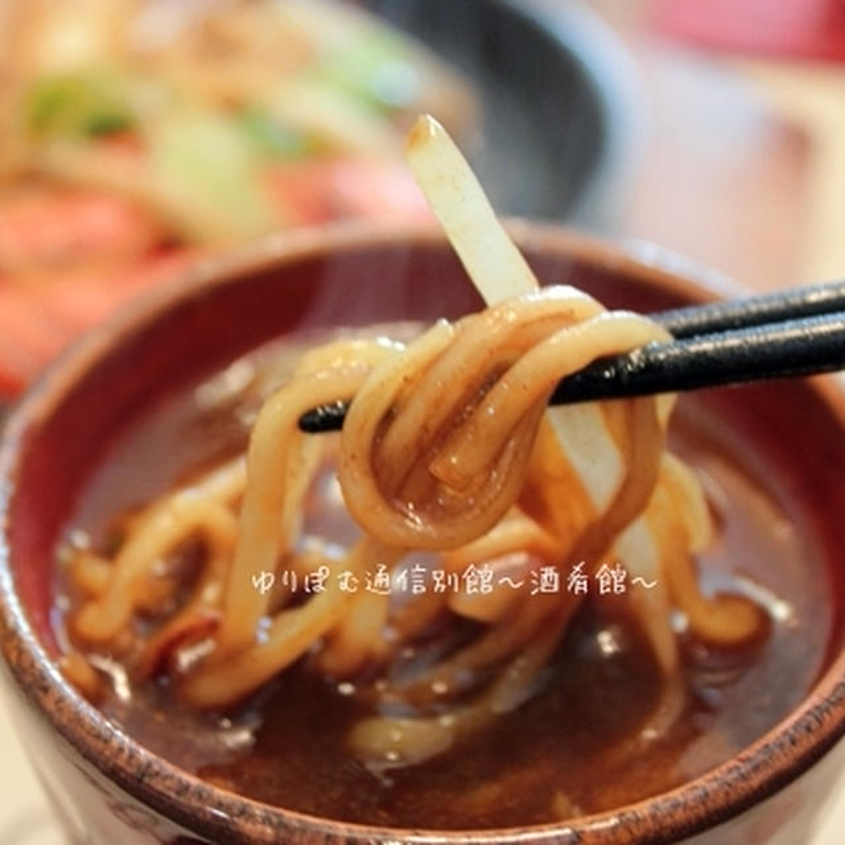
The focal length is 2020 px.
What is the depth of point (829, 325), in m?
0.233
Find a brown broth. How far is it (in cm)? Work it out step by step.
Pixel: (541, 730)
Endpoints: (61, 630), (821, 662)
Size in the image = sqrt((821 - 61)**2 + (662 - 630)**2) = 761 px
Real size ~ 9.6 cm
Depth = focal length * real size / size in the image = 2020 * 9.6 / 761 = 25.5 cm
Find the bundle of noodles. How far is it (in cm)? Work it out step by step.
Pixel: (420, 503)
Endpoints: (71, 672), (668, 408)
Size in the image = sqrt((668 - 71)**2 + (672 - 408)**2) = 653 px
Real size ~ 8.2 cm
Depth = focal length * real size / size in the image = 2020 * 8.2 / 653 = 25.4 cm
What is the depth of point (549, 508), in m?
0.259
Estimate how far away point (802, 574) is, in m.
0.274
